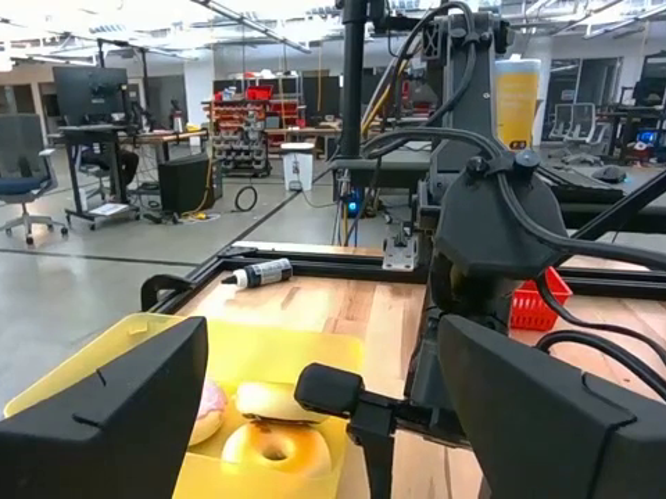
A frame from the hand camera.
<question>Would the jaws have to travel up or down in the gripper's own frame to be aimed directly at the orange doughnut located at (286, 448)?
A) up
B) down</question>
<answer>B)</answer>
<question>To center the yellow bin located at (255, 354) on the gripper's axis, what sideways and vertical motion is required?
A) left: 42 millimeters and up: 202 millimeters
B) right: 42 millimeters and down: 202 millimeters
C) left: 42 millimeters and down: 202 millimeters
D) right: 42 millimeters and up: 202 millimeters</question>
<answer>C)</answer>
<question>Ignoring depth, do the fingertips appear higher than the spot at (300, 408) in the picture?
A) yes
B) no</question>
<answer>A)</answer>
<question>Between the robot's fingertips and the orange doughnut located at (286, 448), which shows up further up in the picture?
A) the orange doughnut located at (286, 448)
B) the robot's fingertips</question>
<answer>B)</answer>
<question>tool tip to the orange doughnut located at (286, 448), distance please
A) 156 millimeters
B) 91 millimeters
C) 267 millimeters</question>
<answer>C)</answer>
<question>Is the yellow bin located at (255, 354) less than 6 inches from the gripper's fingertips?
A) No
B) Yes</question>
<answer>A)</answer>
